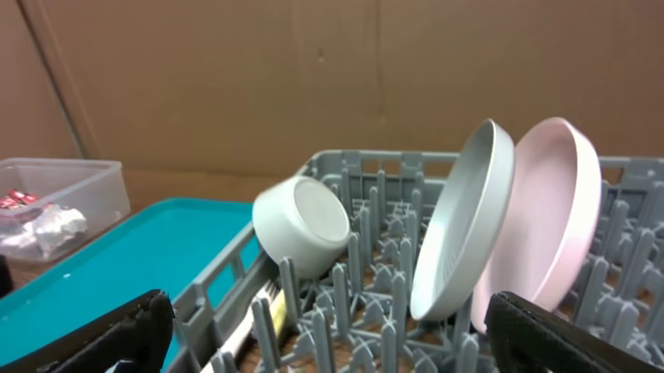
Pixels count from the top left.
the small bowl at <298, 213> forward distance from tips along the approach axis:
8.8 inches
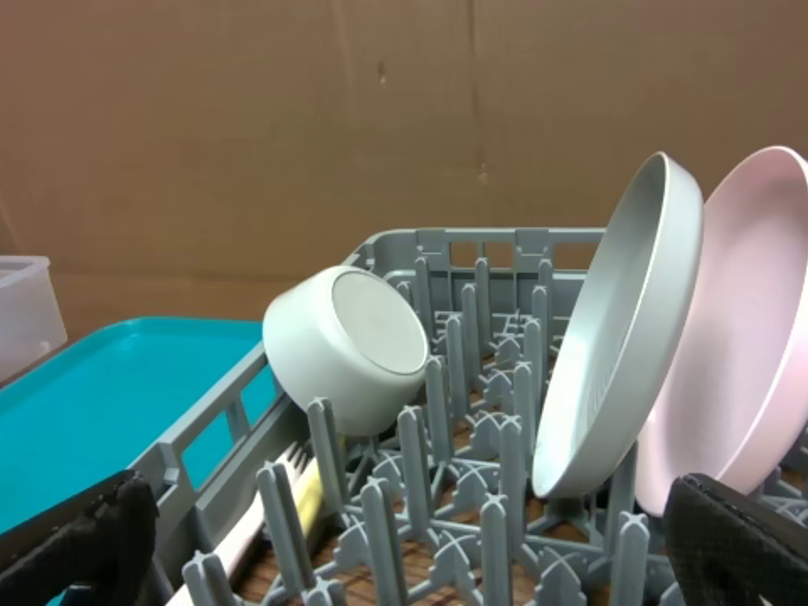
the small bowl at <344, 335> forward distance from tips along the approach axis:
8.3 inches
